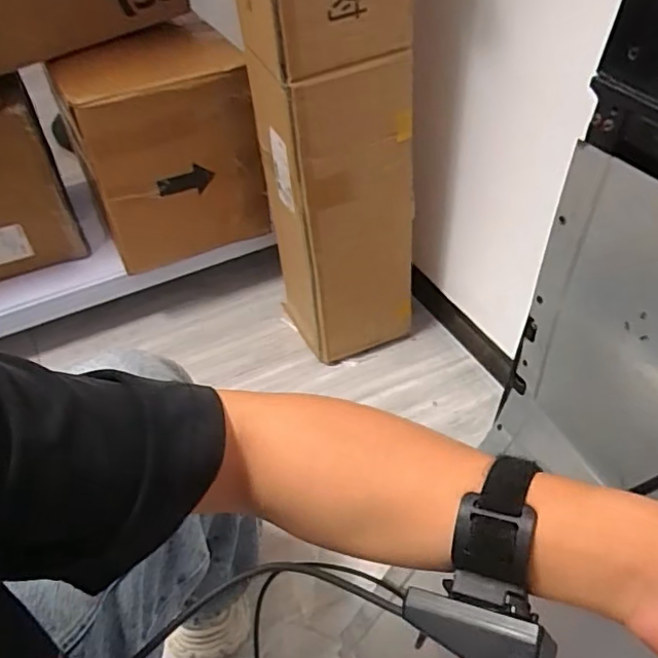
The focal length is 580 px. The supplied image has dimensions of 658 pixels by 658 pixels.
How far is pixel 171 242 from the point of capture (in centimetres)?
112.2

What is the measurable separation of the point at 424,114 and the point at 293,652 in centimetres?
93.5

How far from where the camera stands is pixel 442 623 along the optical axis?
272 mm

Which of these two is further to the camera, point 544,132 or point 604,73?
point 544,132

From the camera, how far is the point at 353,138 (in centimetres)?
86.3

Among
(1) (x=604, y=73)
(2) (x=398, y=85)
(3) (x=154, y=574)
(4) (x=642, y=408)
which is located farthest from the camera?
(2) (x=398, y=85)

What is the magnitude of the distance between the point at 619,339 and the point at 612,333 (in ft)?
0.04

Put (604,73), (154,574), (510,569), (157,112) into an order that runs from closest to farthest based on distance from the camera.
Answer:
(510,569) < (604,73) < (154,574) < (157,112)

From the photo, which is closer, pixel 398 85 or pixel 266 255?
pixel 398 85

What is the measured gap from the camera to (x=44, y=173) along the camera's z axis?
1067 millimetres

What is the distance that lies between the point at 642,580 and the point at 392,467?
119mm

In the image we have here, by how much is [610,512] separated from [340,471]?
127 mm

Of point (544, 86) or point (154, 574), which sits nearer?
point (154, 574)

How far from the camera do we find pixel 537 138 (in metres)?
1.10

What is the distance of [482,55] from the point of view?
3.300 feet

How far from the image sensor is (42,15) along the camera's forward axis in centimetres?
107.0

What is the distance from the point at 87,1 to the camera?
1.03m

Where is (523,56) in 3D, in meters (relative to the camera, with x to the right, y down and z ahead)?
(0.325, -0.453, 0.997)

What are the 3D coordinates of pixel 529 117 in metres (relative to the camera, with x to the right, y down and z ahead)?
(0.370, -0.387, 1.091)

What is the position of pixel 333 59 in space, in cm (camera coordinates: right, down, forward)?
(0.6, -35.7, 79.6)

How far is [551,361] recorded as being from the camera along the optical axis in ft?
2.37

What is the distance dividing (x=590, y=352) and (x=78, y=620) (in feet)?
2.00

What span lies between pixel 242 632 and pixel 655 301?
0.67 meters
